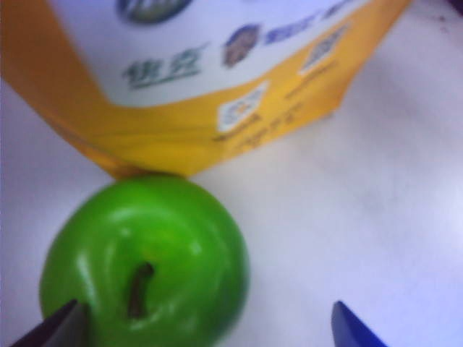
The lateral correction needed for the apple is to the left.
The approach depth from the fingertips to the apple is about 2.0 cm.
